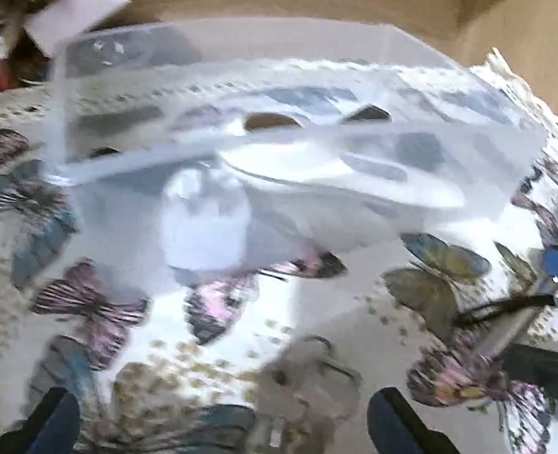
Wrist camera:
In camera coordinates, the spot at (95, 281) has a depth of 6.1 in.
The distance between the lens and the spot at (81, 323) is 5.5 in.
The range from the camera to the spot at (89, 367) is 5.0 in.
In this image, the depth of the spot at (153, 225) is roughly 5.0 in.
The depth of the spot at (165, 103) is 10.7 in.
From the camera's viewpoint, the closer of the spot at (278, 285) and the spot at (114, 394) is the spot at (114, 394).
